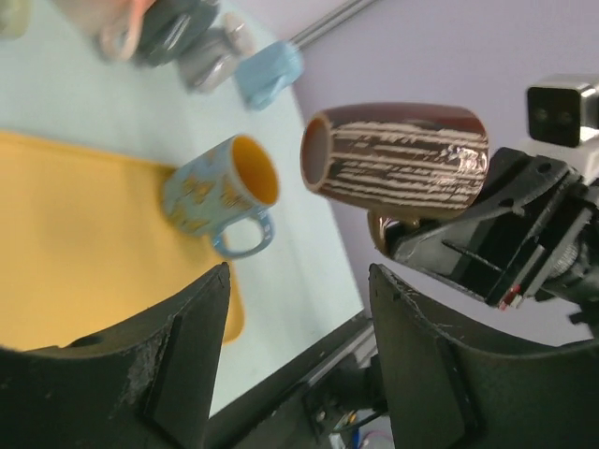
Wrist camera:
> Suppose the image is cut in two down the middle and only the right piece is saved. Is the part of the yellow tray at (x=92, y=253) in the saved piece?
No
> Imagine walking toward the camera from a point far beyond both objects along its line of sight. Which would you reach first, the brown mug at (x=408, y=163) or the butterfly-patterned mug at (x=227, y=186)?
The butterfly-patterned mug
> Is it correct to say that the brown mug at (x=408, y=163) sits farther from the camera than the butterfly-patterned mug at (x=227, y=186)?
No
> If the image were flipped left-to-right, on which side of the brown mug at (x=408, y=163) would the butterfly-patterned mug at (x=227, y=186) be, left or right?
Right
